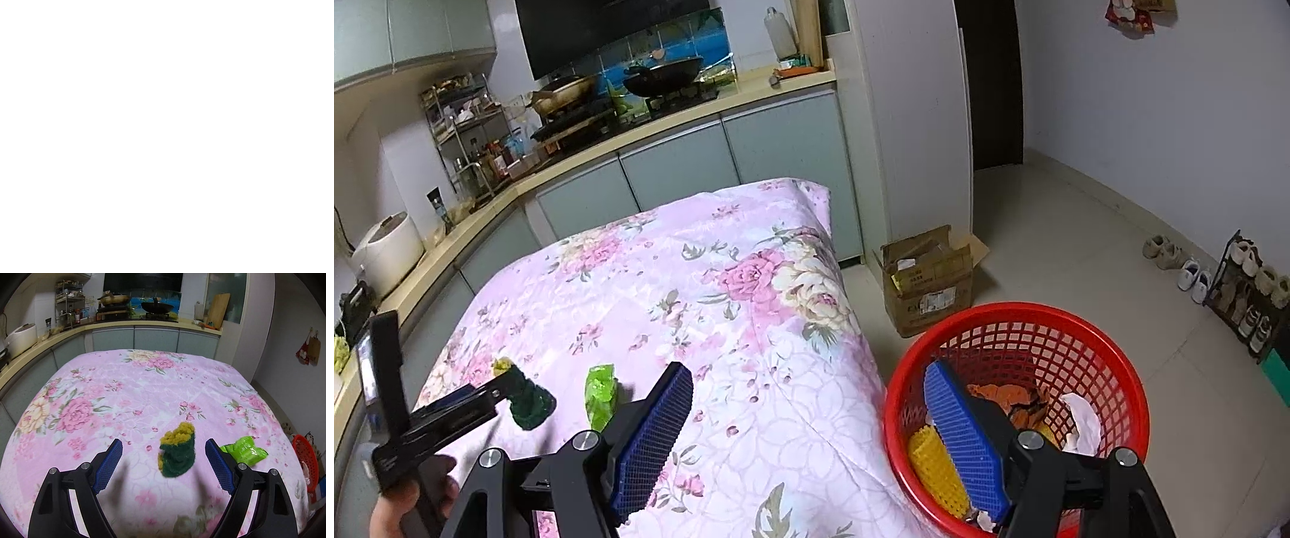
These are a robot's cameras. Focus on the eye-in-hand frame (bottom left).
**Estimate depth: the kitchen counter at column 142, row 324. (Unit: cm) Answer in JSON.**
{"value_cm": 81.5}

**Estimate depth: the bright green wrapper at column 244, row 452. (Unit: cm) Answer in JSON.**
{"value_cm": 13.7}

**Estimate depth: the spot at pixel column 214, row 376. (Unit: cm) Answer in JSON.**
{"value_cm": 33.3}

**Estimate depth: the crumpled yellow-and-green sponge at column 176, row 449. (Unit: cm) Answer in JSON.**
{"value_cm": 11.8}

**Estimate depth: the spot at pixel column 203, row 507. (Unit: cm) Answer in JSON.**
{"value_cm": 10.7}

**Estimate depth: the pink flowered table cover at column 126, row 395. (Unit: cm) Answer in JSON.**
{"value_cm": 23.8}

